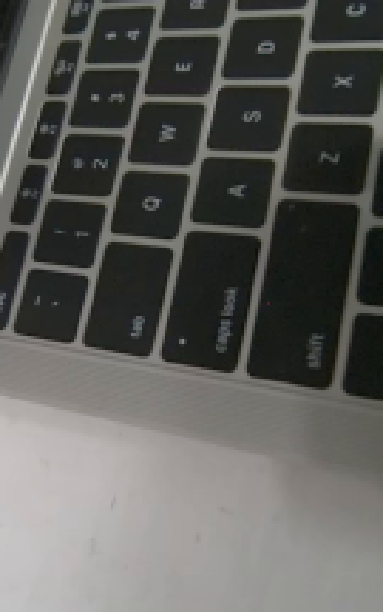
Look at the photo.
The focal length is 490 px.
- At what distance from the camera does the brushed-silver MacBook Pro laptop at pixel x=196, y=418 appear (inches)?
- Around 4.3 in
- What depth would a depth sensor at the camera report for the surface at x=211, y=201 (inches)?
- Around 4.6 in
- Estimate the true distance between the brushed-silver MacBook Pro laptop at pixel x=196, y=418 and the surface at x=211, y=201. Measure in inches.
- Around 2.0 in
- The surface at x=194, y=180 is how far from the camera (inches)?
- Around 4.7 in
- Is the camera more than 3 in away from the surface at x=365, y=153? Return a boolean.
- True
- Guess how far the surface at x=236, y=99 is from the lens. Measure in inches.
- Around 4.8 in
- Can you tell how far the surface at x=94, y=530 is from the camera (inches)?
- Around 4.4 in
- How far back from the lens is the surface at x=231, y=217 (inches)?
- Around 4.5 in
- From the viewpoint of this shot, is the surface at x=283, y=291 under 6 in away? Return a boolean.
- True
